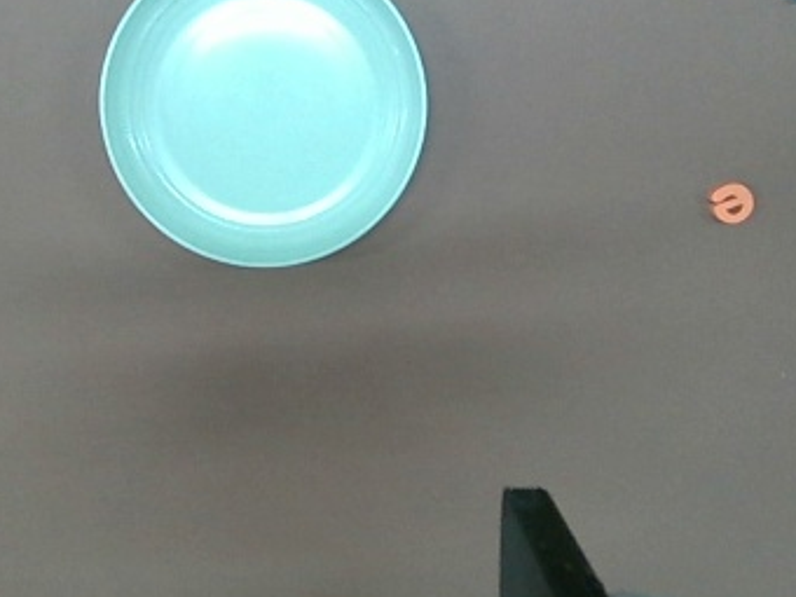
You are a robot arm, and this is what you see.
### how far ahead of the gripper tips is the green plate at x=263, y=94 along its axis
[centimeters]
40.9 cm

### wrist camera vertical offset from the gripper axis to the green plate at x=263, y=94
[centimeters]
up by 7.0 cm

